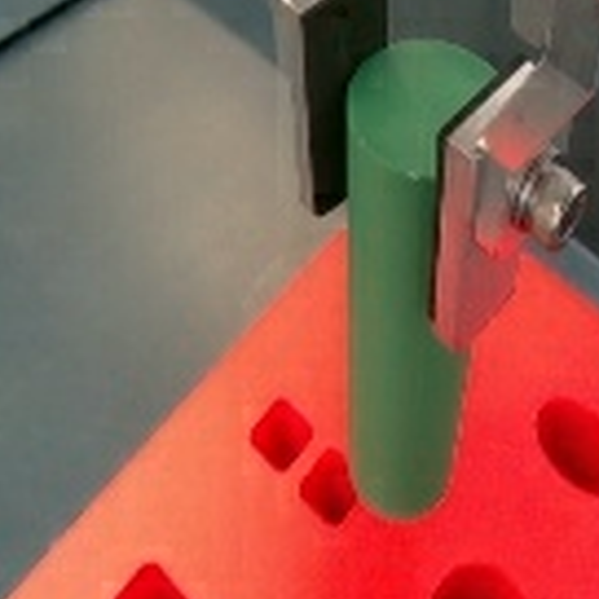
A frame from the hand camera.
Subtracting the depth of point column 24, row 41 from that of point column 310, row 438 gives -196 millimeters.
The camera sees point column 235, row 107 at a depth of 420 millimeters.
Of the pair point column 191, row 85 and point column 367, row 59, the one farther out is point column 191, row 85.
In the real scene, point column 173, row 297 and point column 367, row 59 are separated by 225 millimeters, point to point.
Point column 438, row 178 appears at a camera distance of 124 millimeters.
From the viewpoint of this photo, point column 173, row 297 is 352 millimeters away.
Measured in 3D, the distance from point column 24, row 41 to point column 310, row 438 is 305 millimeters.
